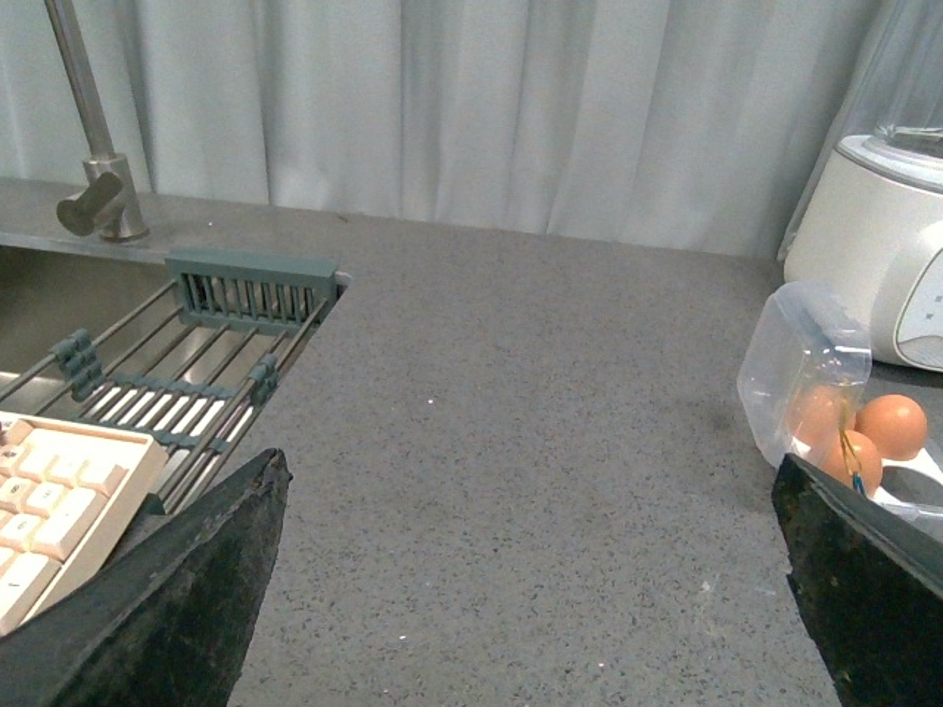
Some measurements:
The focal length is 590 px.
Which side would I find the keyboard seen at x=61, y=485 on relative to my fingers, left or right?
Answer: left
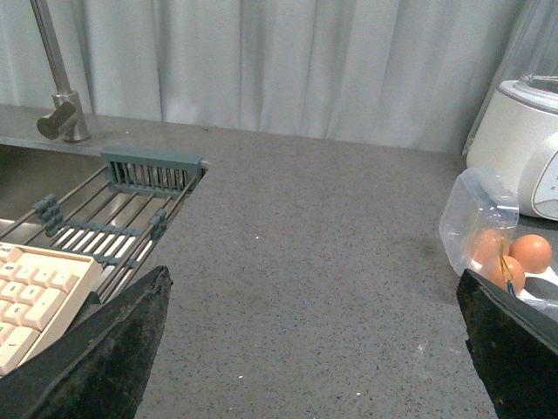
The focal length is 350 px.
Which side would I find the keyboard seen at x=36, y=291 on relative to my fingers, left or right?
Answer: left
